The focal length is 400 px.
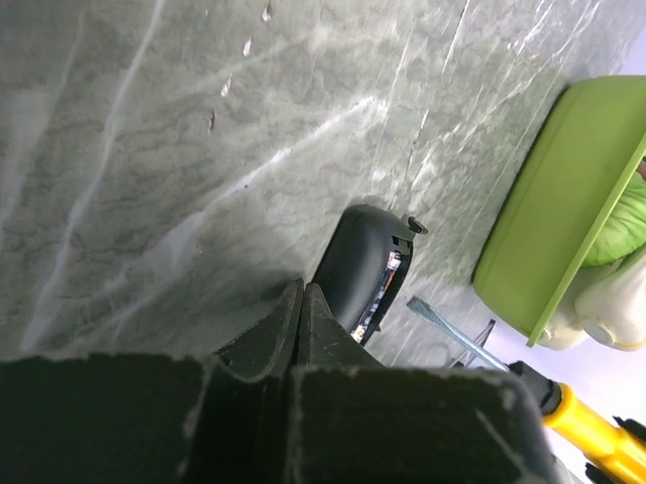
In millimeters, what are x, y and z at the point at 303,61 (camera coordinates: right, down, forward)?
(-5, -49, 106)

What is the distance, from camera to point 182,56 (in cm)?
8.0

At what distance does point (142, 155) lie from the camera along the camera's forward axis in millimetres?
84

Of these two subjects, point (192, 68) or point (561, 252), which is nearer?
point (192, 68)

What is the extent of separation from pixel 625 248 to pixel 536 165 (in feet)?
0.32

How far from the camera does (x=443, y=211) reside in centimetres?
25.0

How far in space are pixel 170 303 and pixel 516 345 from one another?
0.81 meters

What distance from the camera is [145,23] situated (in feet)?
0.24

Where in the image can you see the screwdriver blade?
[444, 328]

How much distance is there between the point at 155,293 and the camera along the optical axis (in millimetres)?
103

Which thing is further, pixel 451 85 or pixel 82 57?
pixel 451 85

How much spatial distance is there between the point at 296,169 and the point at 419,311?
0.696ft

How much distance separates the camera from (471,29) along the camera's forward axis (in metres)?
0.17

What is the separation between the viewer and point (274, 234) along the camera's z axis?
130mm

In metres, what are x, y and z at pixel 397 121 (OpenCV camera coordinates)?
(0.030, -0.049, 0.157)

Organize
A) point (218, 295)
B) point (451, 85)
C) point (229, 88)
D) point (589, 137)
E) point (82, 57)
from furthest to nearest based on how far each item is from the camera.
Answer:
1. point (589, 137)
2. point (451, 85)
3. point (218, 295)
4. point (229, 88)
5. point (82, 57)

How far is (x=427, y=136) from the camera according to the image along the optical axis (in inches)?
7.25

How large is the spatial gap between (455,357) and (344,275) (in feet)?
1.64
